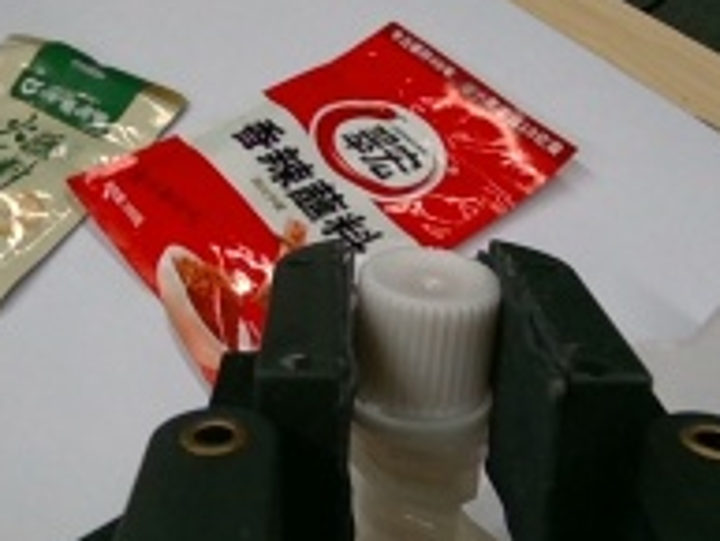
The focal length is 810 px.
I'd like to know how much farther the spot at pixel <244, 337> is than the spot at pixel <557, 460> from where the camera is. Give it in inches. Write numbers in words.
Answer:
Twelve inches
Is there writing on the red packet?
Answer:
Yes, there is.
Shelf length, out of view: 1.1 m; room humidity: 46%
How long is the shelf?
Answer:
The shelf is 1.1 m long.
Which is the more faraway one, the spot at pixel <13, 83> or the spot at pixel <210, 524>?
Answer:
The spot at pixel <13, 83>
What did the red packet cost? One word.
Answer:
Unknown
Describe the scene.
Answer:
A black gripper has its two jaws on either side of a ribbed white cap on a whitish container. Behind it, a red and white packet with Chinese writing lies on a white surface, with part of a green and beige packet to the left. A strip of light wood shows at the top right.
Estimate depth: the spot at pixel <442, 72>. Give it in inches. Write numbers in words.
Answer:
Nineteen inches
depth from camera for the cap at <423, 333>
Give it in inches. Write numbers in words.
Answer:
Four inches
